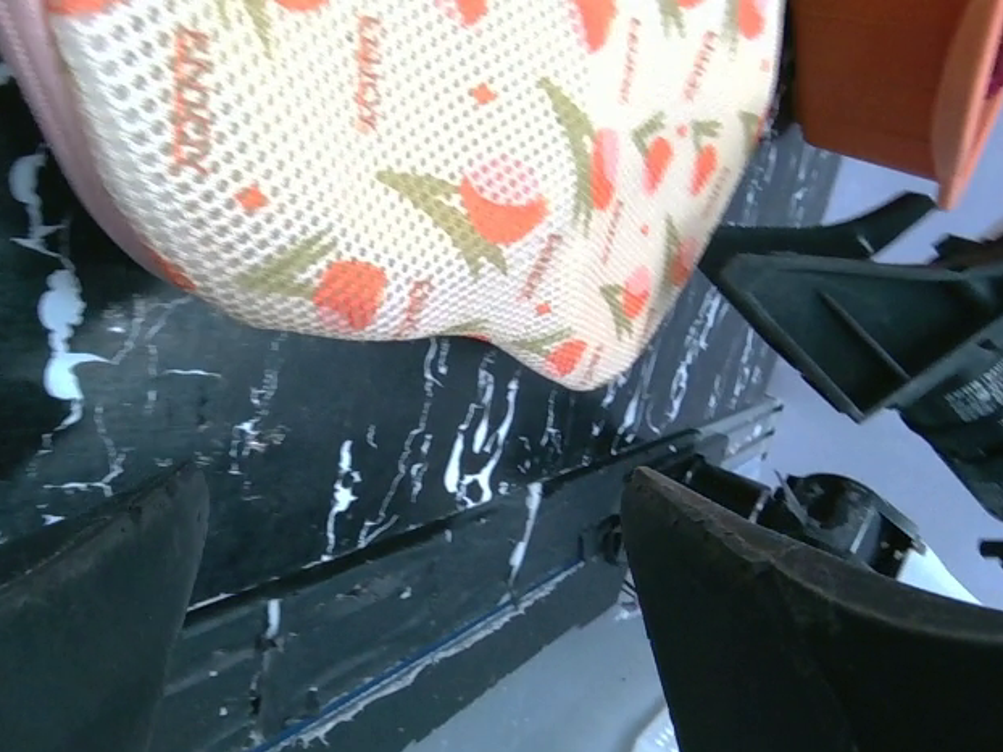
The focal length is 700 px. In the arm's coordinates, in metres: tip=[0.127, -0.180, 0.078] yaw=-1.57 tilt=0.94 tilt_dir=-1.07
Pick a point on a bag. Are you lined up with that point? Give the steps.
Bag: pixel (386, 168)
Where the gripper would land, going straight down: (225, 386)
Error right in the picture ≈ 0.015 m
Error up in the picture ≈ 0.059 m
Picture right, in the arm's axes = (cos(yaw), sin(yaw)) = (cos(-1.57), sin(-1.57)) = (0.001, -1.000)
Picture up, in the arm's axes = (-sin(yaw), cos(yaw)) = (1.000, 0.001)
Move = error right × picture right + error up × picture up = 0.015 × (0.001, -1.000) + 0.059 × (1.000, 0.001) = (0.059, -0.015) m
New position = tip + move = (0.127, -0.180) + (0.059, -0.015) = (0.186, -0.195) m
Length of the move = √(0.059² + (-0.015)²) = 0.061 m
Lined up (within 0.02 m)? 0.061 ≥ 0.02, so no
